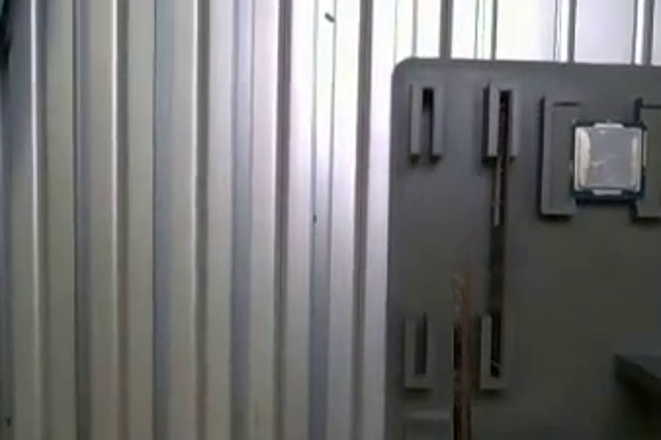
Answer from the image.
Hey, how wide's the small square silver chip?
1.3 inches

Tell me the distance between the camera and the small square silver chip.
14.5 inches

